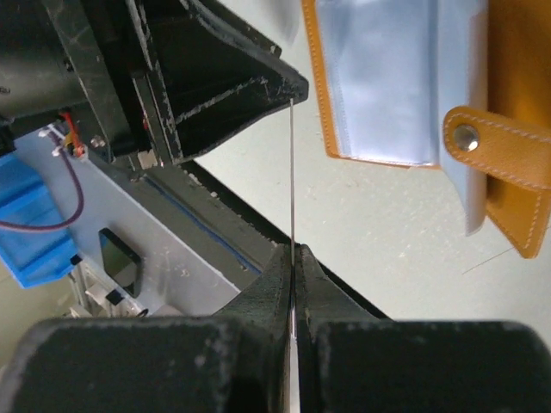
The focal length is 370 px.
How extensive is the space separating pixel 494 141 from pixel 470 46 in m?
0.04

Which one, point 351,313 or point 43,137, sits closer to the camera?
point 351,313

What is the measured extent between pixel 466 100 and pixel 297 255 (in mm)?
84

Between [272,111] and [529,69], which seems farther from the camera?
[272,111]

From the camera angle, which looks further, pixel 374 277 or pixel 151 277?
pixel 151 277

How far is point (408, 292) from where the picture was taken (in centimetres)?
28.7

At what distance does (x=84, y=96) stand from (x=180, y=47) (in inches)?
1.68

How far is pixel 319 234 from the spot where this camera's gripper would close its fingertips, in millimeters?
162

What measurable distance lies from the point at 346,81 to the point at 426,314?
0.20m

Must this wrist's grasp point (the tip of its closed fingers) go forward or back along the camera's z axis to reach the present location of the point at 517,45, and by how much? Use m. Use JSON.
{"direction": "back", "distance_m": 0.030}

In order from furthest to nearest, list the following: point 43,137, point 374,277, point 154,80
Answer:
point 43,137 > point 374,277 > point 154,80

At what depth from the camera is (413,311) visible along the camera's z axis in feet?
0.97

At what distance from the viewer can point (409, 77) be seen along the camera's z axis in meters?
0.18

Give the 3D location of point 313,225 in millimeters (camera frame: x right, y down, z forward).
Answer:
(32, 16, 307)

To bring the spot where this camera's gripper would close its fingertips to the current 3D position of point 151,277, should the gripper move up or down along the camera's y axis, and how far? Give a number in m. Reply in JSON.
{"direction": "down", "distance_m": 0.096}

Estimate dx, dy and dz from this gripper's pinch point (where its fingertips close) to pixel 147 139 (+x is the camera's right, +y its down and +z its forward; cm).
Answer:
(-6.1, -4.6, 1.0)

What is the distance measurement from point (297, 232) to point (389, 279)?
87 mm

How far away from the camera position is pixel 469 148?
125mm

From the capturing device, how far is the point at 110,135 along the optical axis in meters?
0.15

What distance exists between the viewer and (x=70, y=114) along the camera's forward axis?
16.48 inches

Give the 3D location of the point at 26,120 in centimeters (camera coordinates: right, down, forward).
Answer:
(-25.3, -8.8, 38.7)

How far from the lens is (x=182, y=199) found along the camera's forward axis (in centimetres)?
40.3

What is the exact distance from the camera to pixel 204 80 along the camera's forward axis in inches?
6.44

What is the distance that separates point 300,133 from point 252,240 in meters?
0.15

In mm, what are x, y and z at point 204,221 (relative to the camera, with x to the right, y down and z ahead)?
(-75, 16, 400)

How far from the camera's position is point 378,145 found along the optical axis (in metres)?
0.22

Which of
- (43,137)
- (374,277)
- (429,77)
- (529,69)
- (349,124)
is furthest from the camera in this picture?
(43,137)
